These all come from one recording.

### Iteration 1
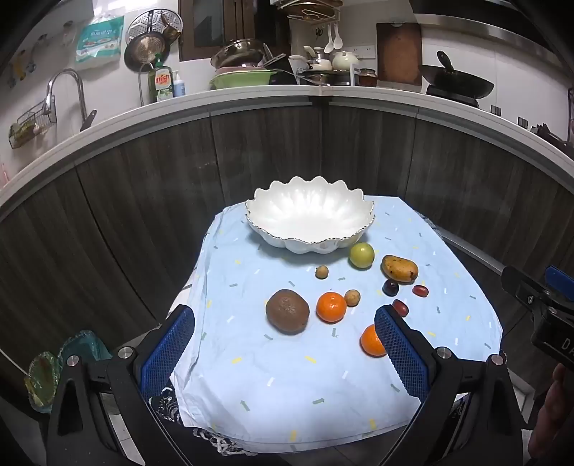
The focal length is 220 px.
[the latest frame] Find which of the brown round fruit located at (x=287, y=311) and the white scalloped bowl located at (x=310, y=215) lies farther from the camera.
The white scalloped bowl

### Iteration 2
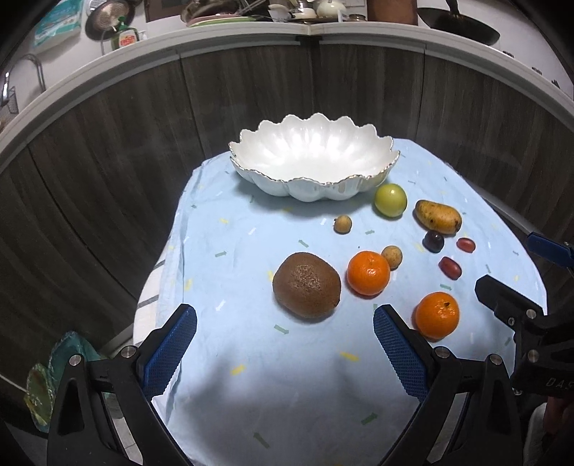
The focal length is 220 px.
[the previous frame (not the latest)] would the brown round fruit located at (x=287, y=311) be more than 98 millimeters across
No
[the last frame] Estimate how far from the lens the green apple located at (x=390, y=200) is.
265 millimeters
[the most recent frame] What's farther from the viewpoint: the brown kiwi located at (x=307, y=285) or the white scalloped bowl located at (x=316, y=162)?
The white scalloped bowl
